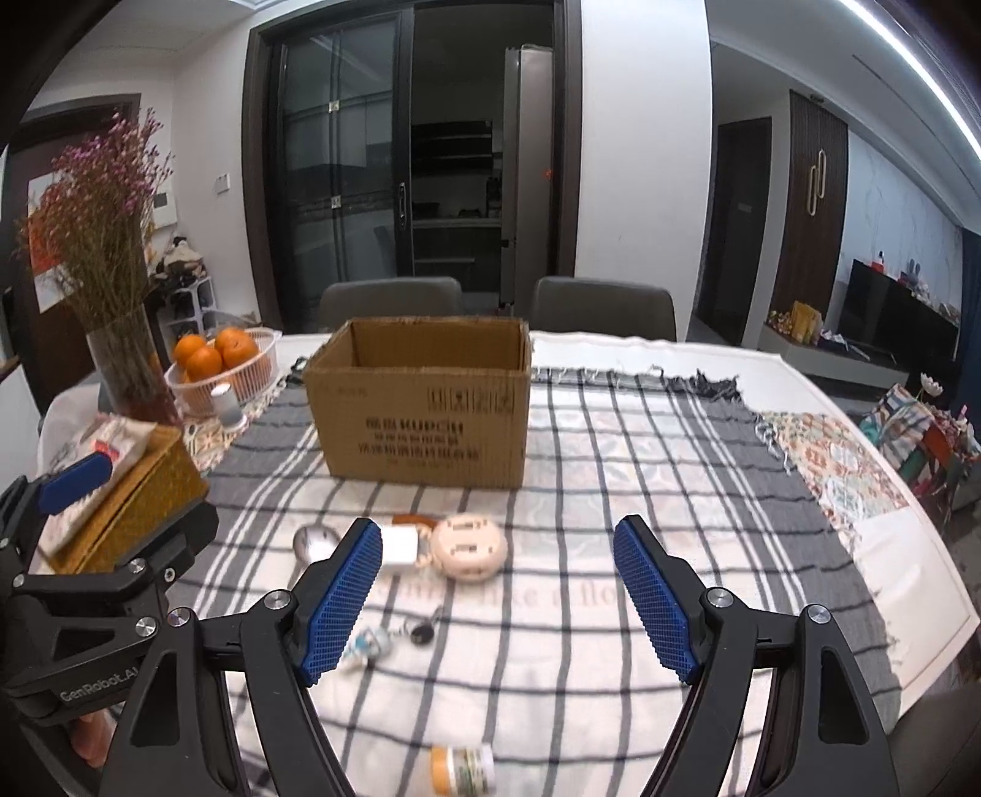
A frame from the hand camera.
What's the actual width across the beige round toy at <468, 546> in cm? Digits only.
6.8
So how far away from us is the cardboard box at <410, 400> in this picture in cm? Digits only.
35.3
whats closer to the camera the beige round toy at <468, 546> or the plaid cloth at <539, 665>
plaid cloth
